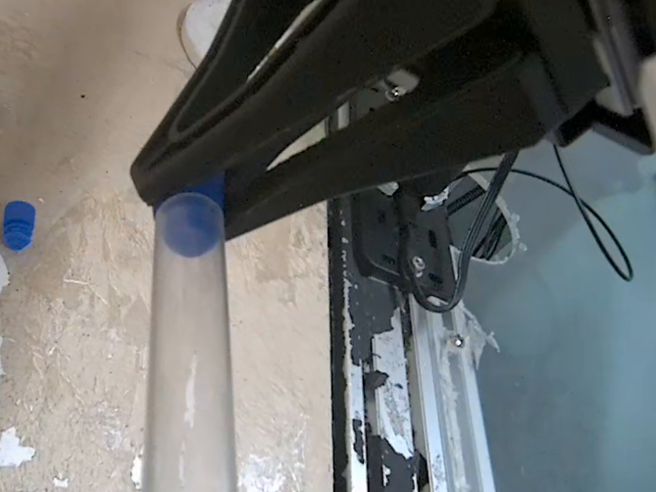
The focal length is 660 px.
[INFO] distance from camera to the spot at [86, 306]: 31.2 centimetres
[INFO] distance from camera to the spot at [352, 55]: 12.4 centimetres
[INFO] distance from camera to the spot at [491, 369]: 44.7 centimetres
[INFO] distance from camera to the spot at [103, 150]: 37.9 centimetres
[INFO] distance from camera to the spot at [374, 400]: 38.2 centimetres
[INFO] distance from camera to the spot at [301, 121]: 13.2 centimetres
